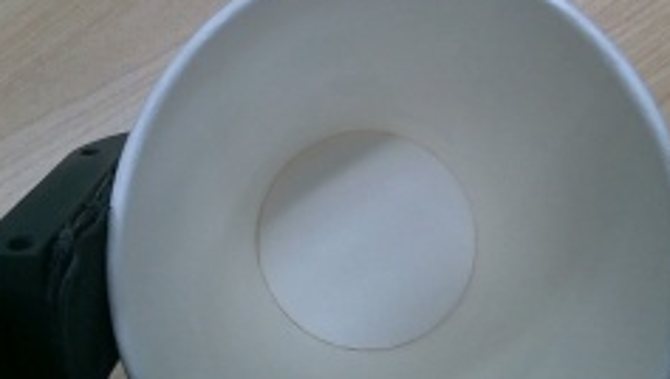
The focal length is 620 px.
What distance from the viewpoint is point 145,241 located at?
8.2 cm

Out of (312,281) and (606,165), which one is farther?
(312,281)

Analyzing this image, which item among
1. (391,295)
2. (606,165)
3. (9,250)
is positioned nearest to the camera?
(9,250)

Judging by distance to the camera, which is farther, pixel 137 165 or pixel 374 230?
pixel 374 230

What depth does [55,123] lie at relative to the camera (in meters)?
0.155

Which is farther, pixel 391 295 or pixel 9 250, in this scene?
pixel 391 295

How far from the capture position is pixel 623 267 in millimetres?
88

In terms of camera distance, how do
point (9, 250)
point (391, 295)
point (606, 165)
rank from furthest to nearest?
point (391, 295) → point (606, 165) → point (9, 250)

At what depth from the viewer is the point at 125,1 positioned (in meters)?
0.159

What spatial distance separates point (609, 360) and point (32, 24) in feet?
0.502

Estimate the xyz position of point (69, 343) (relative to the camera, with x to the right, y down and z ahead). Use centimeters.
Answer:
(-3.1, 1.8, 7.0)

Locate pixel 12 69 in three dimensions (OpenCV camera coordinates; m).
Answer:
(-0.085, -0.032, 0.156)

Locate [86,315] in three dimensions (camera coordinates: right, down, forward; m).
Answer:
(-0.030, 0.015, 0.074)

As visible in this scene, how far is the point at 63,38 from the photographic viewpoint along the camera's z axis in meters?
0.157

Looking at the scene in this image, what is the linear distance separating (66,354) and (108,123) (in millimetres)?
97

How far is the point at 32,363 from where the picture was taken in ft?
0.229

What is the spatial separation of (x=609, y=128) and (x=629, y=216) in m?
0.013

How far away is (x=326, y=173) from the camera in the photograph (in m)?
0.143

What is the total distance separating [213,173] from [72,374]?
39 millimetres

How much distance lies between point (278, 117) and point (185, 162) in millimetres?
28

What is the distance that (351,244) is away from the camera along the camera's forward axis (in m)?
0.141

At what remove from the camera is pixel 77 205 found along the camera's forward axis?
0.075 m

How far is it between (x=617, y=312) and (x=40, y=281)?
0.075 m
